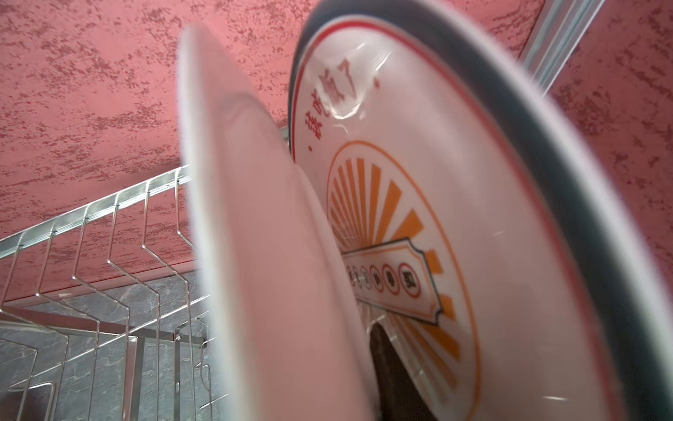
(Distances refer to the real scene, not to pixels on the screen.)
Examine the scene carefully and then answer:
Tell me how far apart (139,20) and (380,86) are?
23.4 centimetres

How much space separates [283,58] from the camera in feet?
0.754

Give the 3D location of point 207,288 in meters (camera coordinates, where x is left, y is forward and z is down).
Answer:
(0.030, 0.055, 0.017)

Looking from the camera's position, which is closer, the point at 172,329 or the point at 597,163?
the point at 597,163

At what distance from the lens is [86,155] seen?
0.897 feet

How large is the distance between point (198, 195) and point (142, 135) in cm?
28.5

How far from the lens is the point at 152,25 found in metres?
0.190

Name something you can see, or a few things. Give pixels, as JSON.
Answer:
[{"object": "teal-rimmed plate", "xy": [522, 253]}, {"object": "orange sunburst plate", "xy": [457, 218]}]

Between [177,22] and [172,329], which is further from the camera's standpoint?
[172,329]

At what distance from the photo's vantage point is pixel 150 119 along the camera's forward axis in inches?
9.96

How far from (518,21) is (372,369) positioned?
33.8cm

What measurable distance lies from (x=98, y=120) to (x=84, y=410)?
0.470 m

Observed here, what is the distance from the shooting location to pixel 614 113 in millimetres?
227

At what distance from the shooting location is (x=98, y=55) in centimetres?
19.9

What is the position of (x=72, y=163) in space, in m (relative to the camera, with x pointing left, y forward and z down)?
(0.316, 0.278, -0.052)

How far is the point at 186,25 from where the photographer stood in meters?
0.194

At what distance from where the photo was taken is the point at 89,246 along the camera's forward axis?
423 millimetres

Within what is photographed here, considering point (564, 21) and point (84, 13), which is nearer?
point (84, 13)
